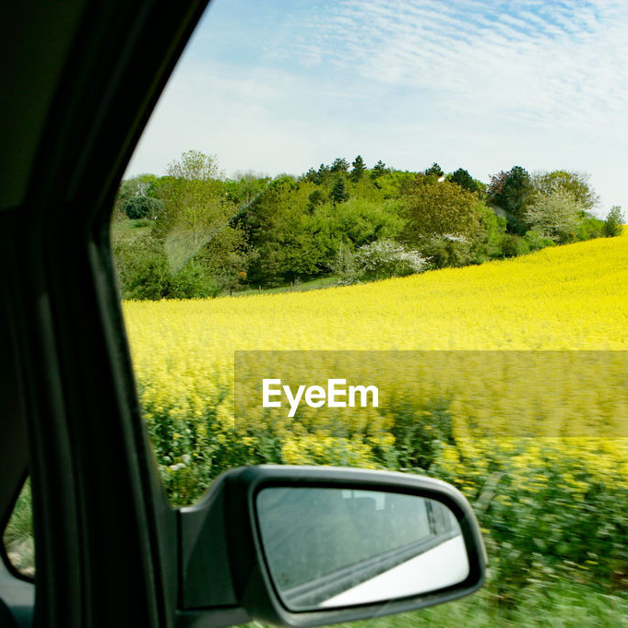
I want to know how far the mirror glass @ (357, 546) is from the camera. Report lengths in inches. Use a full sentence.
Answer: The camera sees the mirror glass @ (357, 546) at a depth of 34.8 inches.
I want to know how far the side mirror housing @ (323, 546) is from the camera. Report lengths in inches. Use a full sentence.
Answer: The camera sees the side mirror housing @ (323, 546) at a depth of 34.2 inches.
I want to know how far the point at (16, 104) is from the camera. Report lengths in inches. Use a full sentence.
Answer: The camera sees the point at (16, 104) at a depth of 30.9 inches.
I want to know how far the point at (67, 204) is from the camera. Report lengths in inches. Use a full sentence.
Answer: The camera sees the point at (67, 204) at a depth of 33.0 inches.
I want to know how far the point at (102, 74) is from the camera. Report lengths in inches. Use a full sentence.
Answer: The camera sees the point at (102, 74) at a depth of 30.4 inches.
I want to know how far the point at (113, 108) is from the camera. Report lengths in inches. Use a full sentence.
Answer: The camera sees the point at (113, 108) at a depth of 31.1 inches.
